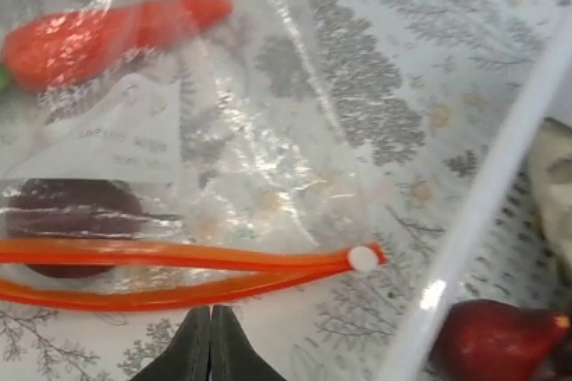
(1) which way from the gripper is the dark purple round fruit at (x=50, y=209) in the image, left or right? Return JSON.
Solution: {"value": "left"}
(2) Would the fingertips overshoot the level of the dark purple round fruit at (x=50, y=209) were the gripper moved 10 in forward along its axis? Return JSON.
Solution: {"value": true}
